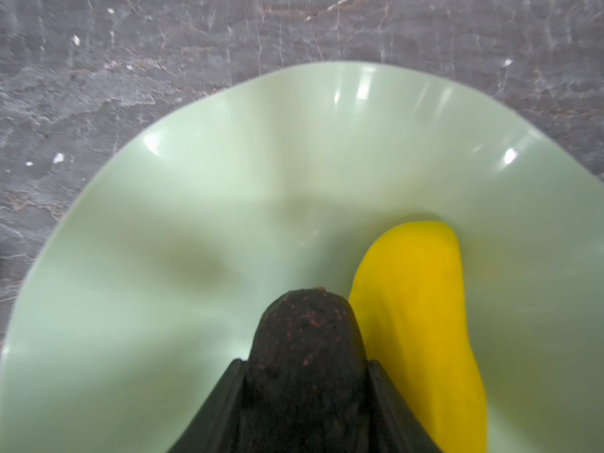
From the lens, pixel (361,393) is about 0.088 m away.
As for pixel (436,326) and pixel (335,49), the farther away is pixel (335,49).
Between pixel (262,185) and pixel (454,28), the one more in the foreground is pixel (262,185).
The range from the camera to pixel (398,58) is 0.155 m.
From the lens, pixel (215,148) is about 0.138 m away.
